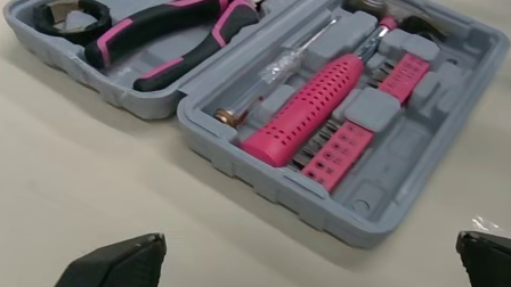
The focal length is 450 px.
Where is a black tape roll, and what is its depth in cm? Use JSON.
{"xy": [53, 13], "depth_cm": 25.9}
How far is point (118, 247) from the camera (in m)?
0.09
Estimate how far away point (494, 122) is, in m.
0.27
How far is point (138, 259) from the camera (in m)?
0.09
